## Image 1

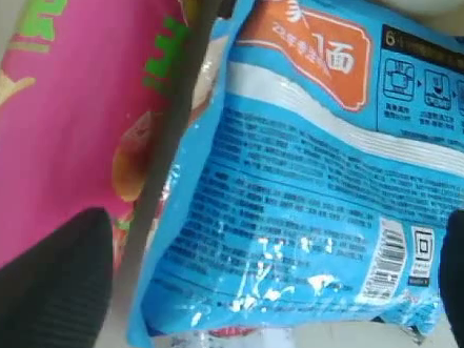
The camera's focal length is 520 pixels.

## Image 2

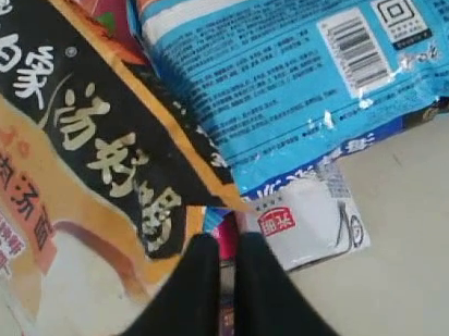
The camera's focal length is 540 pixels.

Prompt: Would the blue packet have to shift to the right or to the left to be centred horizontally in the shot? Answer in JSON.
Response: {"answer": "left"}

